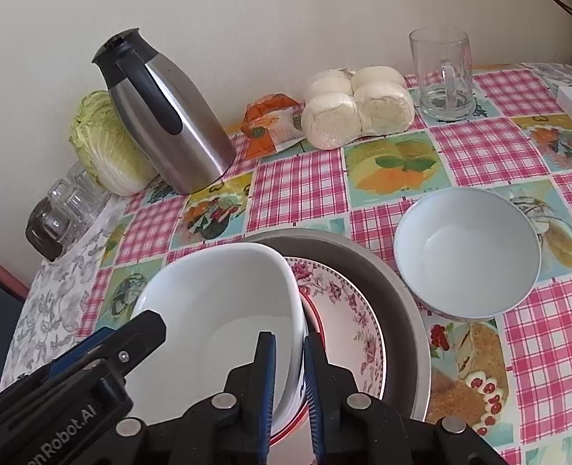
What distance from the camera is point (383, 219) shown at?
0.302 meters

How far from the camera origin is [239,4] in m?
0.420

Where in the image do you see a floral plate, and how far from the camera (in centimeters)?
(349,323), 20.6 centimeters

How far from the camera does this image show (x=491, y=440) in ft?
0.469

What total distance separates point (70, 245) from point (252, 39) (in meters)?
0.549

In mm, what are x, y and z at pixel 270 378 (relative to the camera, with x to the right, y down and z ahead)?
(-5, 46, 90)

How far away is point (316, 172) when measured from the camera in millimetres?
378

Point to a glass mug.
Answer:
[442, 75]

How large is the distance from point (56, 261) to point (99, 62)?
438mm

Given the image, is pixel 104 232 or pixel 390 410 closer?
pixel 390 410

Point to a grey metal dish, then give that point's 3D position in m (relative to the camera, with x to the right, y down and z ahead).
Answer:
[399,303], at (0.071, 0.043, 0.180)

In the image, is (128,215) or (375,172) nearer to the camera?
(375,172)

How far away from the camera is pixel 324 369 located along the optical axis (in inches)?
3.53

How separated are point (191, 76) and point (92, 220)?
0.354m

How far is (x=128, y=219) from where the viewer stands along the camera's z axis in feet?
1.688

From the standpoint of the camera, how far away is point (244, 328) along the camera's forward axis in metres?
0.177

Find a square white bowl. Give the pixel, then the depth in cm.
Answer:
(217, 323), 18.3 cm

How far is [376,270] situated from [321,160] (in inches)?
8.82

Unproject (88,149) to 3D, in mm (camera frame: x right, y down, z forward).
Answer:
(-332, -147, 434)

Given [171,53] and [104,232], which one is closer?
[171,53]

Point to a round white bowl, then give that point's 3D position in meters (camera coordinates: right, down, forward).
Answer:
[467, 252], at (0.145, 0.013, 0.217)

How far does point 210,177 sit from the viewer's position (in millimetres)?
463
